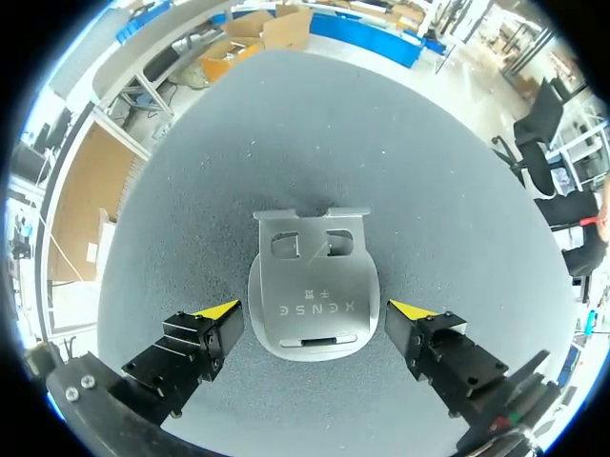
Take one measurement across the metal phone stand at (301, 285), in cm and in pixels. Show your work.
True size ≈ 8.6 cm
Opposite edges: (249, 288), (379, 282)
Size in the image = √((379 − 249)² + (288 − 282)²) = 130 px
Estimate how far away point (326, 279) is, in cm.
10.6
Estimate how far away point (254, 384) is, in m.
0.113
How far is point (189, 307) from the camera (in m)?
0.119
